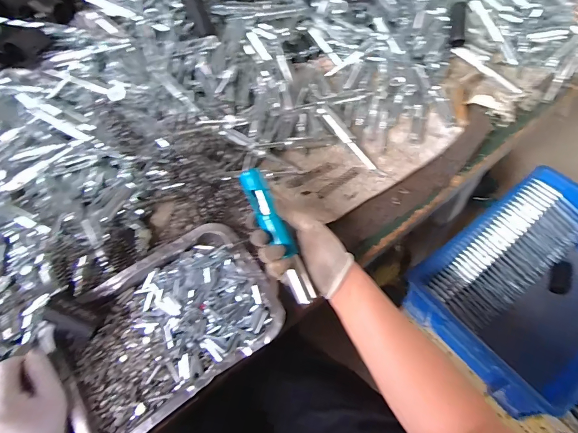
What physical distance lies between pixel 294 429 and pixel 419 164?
18.67 inches

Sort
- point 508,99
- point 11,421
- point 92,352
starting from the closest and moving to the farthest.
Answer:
point 11,421, point 92,352, point 508,99

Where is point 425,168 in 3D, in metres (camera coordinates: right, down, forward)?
(0.212, -0.073, 0.539)

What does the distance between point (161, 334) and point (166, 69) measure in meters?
0.403

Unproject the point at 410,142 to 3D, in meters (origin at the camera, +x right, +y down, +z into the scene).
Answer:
(0.197, -0.120, 0.566)

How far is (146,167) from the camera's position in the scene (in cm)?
54.7

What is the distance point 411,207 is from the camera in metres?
0.509

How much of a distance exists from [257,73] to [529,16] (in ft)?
1.691

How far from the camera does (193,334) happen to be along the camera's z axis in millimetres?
434

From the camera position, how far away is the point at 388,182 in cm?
53.4

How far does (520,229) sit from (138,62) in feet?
2.600

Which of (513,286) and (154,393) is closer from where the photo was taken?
(154,393)

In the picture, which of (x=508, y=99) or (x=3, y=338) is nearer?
(x=3, y=338)

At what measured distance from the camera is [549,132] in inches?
58.21

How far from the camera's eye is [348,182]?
543 millimetres

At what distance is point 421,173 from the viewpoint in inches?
21.13

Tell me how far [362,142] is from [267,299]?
0.302 m

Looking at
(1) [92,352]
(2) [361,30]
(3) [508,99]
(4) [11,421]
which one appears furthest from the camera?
(2) [361,30]

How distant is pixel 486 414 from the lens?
324 millimetres

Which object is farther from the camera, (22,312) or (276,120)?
(276,120)

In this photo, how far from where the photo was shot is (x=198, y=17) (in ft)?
2.029

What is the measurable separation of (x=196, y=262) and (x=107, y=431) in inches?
8.35

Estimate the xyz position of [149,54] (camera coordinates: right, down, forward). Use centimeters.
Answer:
(-22.0, -25.7, 57.7)
